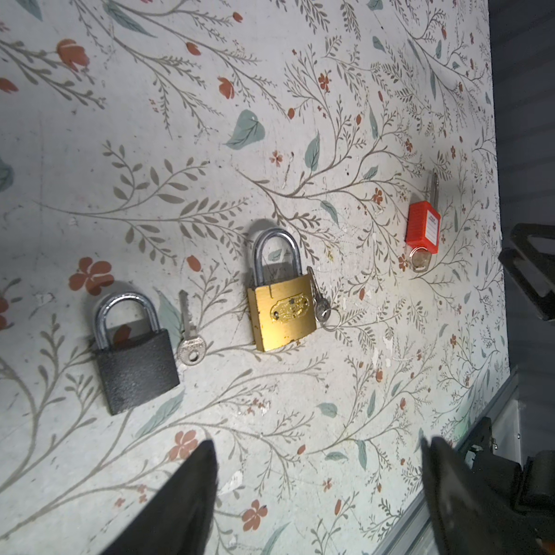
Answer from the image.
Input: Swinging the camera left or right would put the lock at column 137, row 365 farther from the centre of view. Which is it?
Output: right
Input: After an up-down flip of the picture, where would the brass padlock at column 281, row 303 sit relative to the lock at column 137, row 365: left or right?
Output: right
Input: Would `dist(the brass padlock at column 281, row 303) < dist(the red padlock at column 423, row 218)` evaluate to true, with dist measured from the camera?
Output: yes
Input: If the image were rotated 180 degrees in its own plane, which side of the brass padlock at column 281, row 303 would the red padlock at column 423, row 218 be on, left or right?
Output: left
